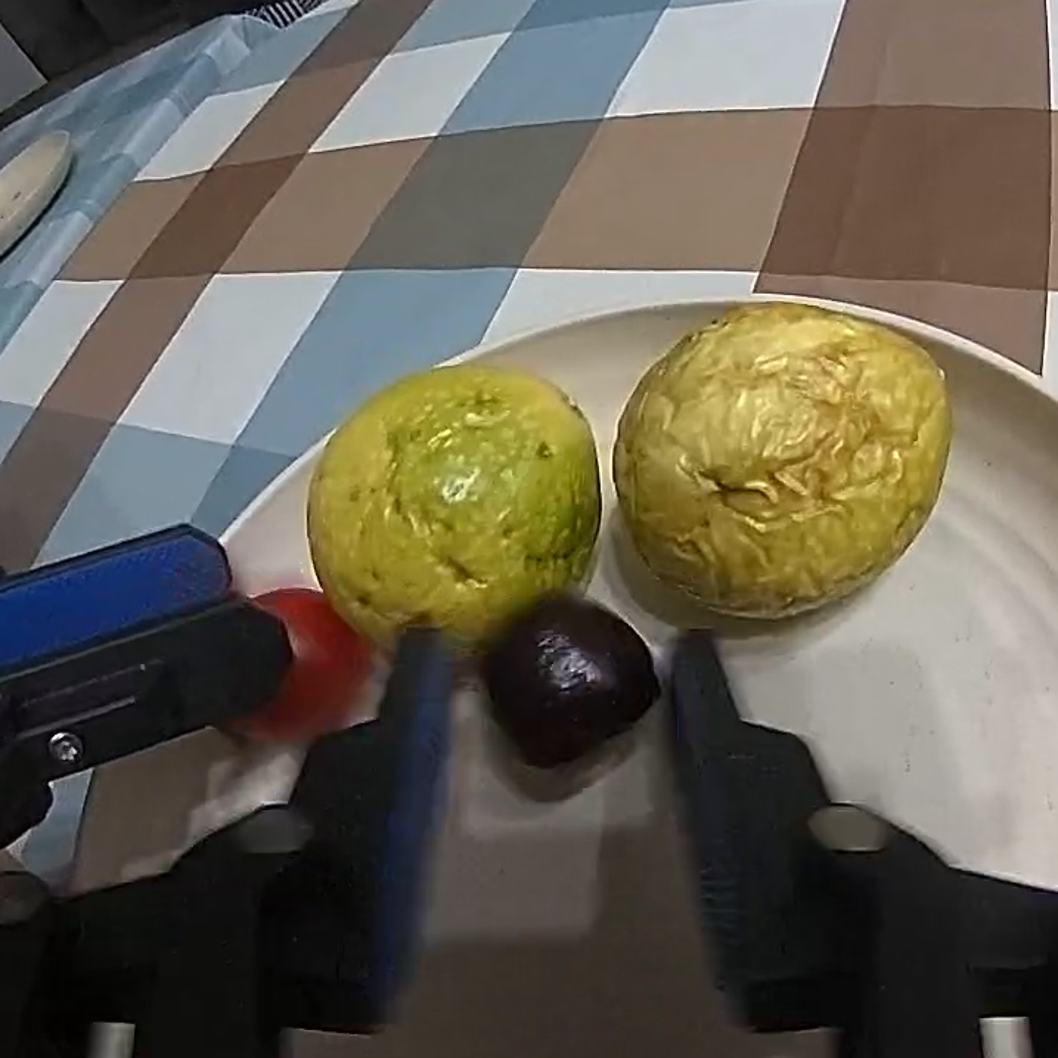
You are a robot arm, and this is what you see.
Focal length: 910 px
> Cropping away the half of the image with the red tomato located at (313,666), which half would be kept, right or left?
right
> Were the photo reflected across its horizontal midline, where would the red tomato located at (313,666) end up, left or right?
left
